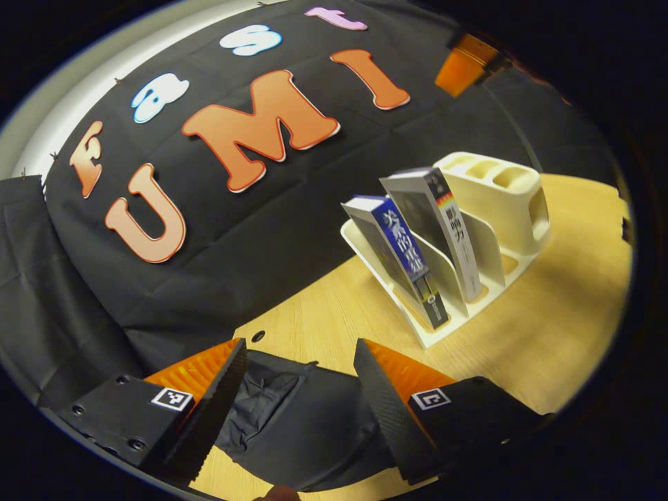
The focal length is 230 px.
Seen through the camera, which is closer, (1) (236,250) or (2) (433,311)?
(2) (433,311)

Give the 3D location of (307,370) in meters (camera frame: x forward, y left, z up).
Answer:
(0.357, 0.041, -0.254)

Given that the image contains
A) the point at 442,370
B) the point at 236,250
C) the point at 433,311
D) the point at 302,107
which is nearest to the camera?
the point at 442,370

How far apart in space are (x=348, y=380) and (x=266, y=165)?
60.0 cm

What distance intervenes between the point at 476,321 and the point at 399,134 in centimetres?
62.4

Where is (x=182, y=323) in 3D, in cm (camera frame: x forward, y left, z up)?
(69.3, 59.4, -33.6)

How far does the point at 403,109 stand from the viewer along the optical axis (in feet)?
1.84

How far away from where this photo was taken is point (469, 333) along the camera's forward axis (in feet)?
0.89

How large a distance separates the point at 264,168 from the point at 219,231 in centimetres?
25.2

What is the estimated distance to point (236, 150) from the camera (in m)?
0.51

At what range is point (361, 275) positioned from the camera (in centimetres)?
61.7

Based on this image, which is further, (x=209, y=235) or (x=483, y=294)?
(x=209, y=235)

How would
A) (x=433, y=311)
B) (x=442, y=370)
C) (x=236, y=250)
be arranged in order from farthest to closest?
(x=236, y=250)
(x=433, y=311)
(x=442, y=370)

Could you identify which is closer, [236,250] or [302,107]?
[302,107]

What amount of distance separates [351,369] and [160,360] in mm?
940

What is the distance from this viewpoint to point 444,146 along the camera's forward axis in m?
0.63

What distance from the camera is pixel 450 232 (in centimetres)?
27.6

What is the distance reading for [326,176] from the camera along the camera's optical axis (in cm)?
60.2

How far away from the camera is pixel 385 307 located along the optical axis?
1.460ft

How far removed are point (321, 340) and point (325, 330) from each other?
0.112 ft

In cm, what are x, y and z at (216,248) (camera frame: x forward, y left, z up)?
(62.0, 36.2, 1.0)

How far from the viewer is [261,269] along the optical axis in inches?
26.75

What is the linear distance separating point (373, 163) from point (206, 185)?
497 mm
